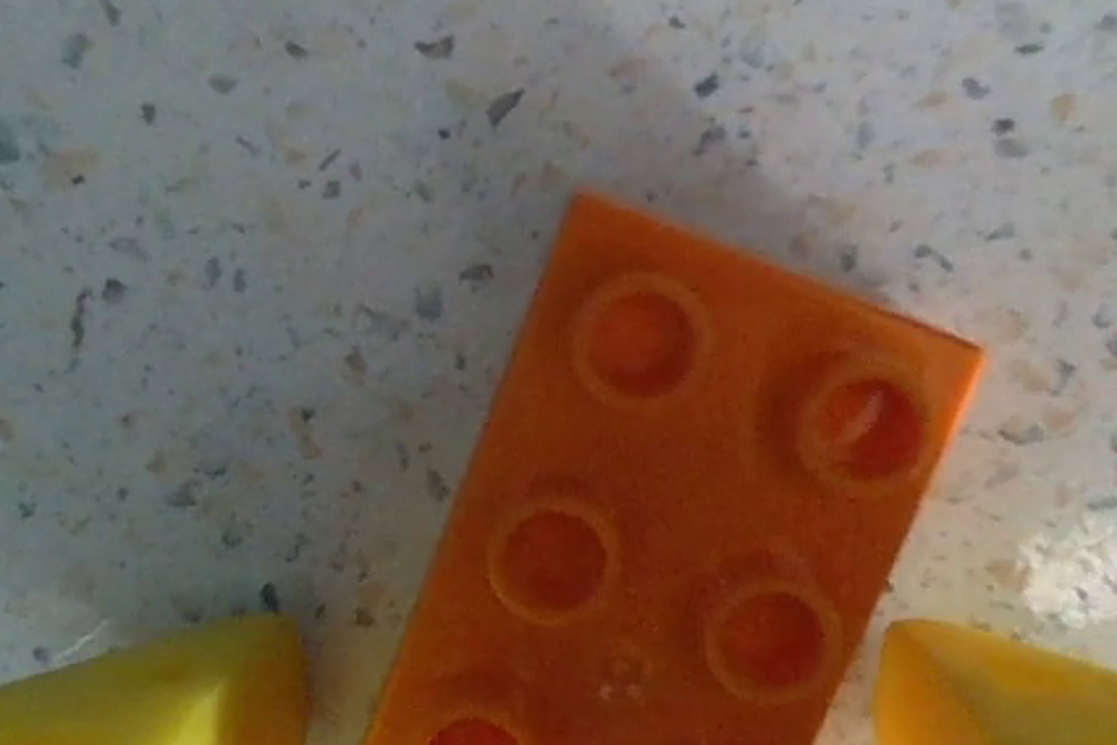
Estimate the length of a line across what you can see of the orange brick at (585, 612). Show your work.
Actual size ≈ 3.1 cm
Endpoints: (435, 553), (825, 708)
Size in pixels = √((825 − 435)² + (708 − 553)²) = 420 px
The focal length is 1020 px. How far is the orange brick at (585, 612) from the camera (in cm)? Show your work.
Depth = focal length × actual size / size in pixels = 1020 × 3.1 / 420 = 7.5 cm
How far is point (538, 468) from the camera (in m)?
0.07
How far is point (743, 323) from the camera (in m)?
0.07
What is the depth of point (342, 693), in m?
0.10
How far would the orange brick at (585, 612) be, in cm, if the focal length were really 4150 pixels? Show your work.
Depth = focal length × actual size / size in pixels = 4150 × 3.1 / 420 = 30.6 cm
